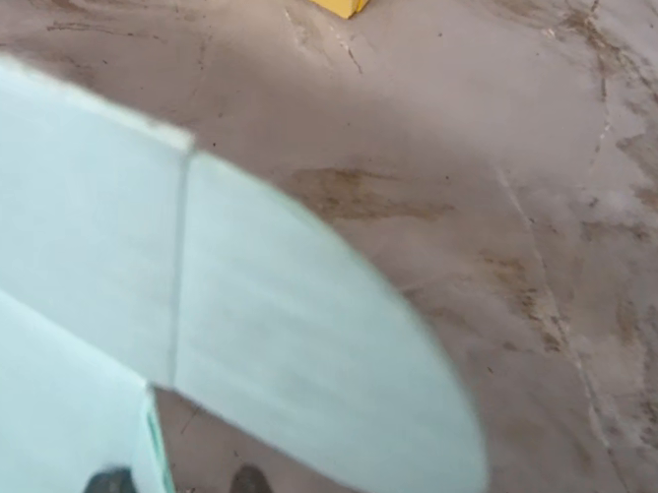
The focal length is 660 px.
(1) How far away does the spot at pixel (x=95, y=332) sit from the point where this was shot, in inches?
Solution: around 3.4 inches
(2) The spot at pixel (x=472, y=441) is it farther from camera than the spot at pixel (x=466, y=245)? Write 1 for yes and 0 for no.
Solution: 0
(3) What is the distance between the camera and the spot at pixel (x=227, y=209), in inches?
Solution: around 2.6 inches
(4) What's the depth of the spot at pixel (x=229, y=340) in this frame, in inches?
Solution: around 3.0 inches
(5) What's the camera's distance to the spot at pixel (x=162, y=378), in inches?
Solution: around 3.4 inches
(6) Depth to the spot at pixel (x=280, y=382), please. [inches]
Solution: around 3.0 inches
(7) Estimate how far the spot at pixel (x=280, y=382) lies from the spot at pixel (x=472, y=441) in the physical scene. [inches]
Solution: around 0.8 inches
